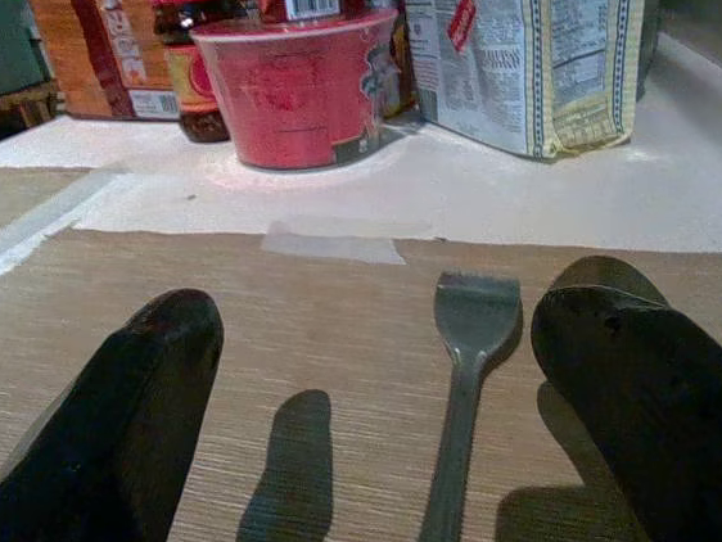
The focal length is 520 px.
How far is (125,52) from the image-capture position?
43.4 cm

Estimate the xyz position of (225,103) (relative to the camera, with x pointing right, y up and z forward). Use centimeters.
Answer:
(-8.4, 10.4, 31.9)

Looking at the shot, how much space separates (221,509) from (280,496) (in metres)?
0.01

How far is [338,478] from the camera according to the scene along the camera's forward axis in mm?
128

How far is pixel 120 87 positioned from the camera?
457 mm

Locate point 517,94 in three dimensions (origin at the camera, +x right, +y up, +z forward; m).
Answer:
(0.086, 0.098, 0.289)

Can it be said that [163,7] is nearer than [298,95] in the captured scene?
No

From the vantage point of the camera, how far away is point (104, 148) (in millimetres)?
410

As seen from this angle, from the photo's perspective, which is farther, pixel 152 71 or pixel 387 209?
pixel 152 71

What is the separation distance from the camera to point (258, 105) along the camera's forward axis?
11.84 inches

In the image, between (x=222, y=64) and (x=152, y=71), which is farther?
(x=152, y=71)

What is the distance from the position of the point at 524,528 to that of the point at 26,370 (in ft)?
0.54

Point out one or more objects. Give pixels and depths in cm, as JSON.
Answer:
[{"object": "fork", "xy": [464, 393], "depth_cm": 14.8}]

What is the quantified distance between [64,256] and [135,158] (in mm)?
156

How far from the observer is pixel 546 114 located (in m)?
0.29

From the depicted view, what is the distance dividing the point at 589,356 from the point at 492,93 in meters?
0.25

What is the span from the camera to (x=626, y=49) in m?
0.29

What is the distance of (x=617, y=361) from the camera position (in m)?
0.08
